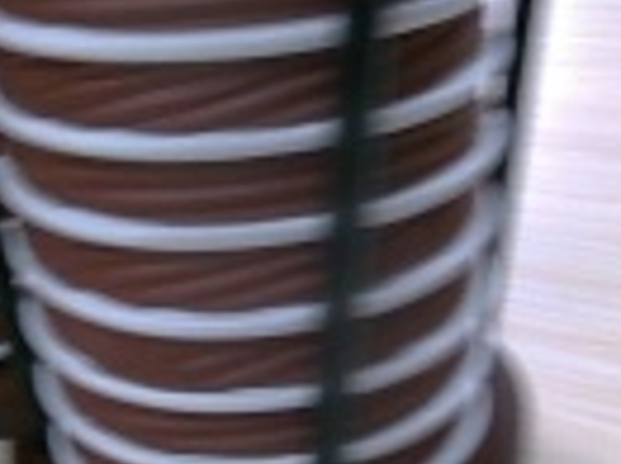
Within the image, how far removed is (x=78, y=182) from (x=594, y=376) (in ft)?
0.449

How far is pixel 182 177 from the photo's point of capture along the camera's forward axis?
14.5 centimetres

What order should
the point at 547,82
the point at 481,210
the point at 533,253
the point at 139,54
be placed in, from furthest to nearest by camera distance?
the point at 547,82 → the point at 533,253 → the point at 481,210 → the point at 139,54

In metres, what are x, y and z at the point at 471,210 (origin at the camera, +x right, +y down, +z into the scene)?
(0.026, -0.003, 0.175)

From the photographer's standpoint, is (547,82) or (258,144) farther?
(547,82)

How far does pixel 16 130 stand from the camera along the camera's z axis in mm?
156

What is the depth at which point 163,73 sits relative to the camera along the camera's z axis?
0.139m

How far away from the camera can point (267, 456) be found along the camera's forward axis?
0.165m

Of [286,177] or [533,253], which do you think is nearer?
[286,177]

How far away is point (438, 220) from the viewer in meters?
0.166

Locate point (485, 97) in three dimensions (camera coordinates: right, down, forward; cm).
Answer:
(2.8, -2.2, 17.2)

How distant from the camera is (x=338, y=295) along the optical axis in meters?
0.151

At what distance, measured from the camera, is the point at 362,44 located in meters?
0.135

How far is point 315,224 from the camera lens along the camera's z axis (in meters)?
0.150

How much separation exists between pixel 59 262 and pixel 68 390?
0.092ft

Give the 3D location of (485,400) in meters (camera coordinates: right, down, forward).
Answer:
(0.034, 0.033, 0.204)

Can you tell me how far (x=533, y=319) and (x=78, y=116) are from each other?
0.493 feet

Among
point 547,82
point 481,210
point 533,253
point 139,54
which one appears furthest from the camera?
point 547,82

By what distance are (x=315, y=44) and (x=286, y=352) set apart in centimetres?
4.7

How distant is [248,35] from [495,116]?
0.061 m

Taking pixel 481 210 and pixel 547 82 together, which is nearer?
pixel 481 210

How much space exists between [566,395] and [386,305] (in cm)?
8.7

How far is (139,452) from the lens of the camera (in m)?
0.170
